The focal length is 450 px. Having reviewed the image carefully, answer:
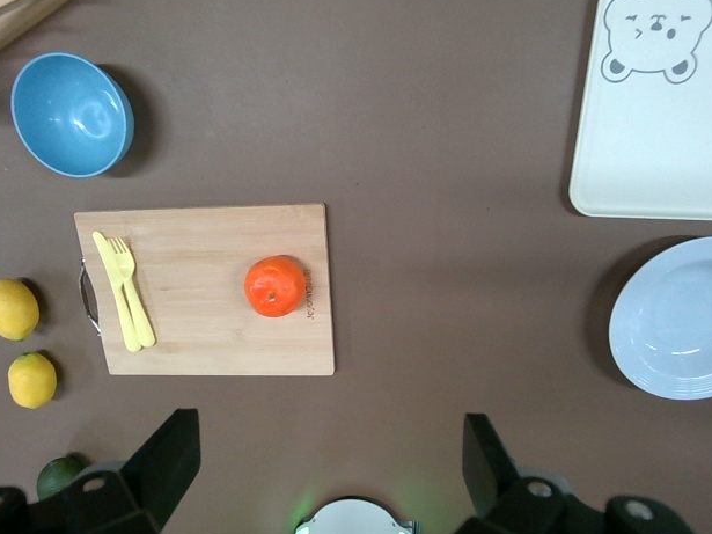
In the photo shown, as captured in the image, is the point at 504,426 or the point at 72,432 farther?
the point at 72,432

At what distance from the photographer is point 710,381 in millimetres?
589

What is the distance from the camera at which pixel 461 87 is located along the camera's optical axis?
52.5cm

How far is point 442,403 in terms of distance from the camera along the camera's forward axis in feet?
2.115

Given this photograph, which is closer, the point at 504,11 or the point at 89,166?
the point at 504,11

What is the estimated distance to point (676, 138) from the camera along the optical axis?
0.523 m

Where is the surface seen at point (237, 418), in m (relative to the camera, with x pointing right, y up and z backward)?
(-0.177, -0.228, -0.673)

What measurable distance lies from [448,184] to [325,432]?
40.1 centimetres

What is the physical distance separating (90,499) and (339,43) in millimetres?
524

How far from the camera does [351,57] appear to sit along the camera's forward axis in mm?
523

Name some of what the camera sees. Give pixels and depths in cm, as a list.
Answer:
- plate (675, 320): 58.1 cm

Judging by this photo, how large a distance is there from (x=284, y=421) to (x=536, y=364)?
0.374 meters

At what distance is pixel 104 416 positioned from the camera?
688 millimetres

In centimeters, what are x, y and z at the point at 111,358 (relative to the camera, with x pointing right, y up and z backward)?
(-35.1, -13.2, -64.5)

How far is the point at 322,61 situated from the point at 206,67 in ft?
0.459

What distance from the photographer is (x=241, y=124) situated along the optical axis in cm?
55.3

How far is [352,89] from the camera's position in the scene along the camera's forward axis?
0.534 m

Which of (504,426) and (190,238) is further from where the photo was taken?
(504,426)
